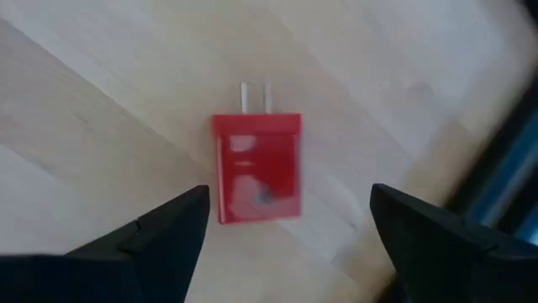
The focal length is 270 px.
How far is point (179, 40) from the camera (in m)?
0.145
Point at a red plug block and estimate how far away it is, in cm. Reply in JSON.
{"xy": [258, 138], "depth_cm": 15.2}
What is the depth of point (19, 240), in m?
0.134
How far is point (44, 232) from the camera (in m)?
0.137
